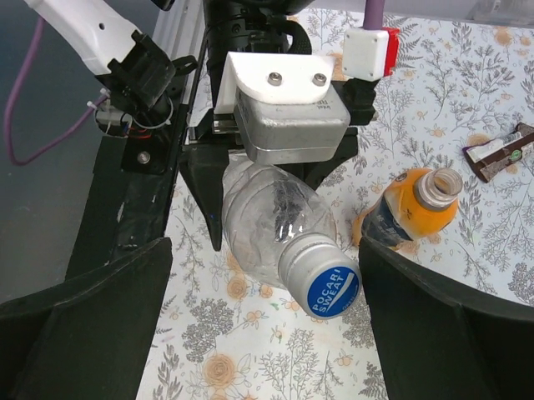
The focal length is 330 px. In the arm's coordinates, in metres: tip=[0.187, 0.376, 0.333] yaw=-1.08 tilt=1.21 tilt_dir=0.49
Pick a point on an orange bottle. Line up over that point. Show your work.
Orange bottle: pixel (413, 208)
Spot straight below the gripper: (264, 255)
Offset right in the image ≈ 0.132 m
Offset up in the image ≈ 0.062 m
Image right, in the arm's axes = (cos(yaw), sin(yaw)) = (cos(-1.08), sin(-1.08)) = (0.471, -0.882)
Image up, in the arm's axes = (-sin(yaw), cos(yaw)) = (0.882, 0.471)
Move = offset right × image right + offset up × image up = 0.132 × (0.471, -0.882) + 0.062 × (0.882, 0.471) = (0.117, -0.087) m
Target = tip + move = (0.187, 0.376) + (0.117, -0.087) = (0.304, 0.289) m
Distance to move = √(0.117² + (-0.087)²) = 0.146 m
Lined up before moving (within 0.02 m)? 0.146 ≥ 0.02, so no
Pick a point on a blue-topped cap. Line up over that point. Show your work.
Blue-topped cap: pixel (321, 281)
Spot straight below the gripper: (264, 255)
Offset right in the image ≈ 0.023 m
Offset up in the image ≈ -0.017 m
Image right, in the arm's axes = (cos(yaw), sin(yaw)) = (cos(-1.08), sin(-1.08)) = (0.471, -0.882)
Image up, in the arm's axes = (-sin(yaw), cos(yaw)) = (0.882, 0.471)
Move = offset right × image right + offset up × image up = 0.023 × (0.471, -0.882) + (-0.017) × (0.882, 0.471) = (-0.004, -0.028) m
Target = tip + move = (0.187, 0.376) + (-0.004, -0.028) = (0.183, 0.348) m
Distance to move = √((-0.004)² + (-0.028)²) = 0.028 m
Lined up before moving (within 0.02 m)? 0.028 ≥ 0.02, so no
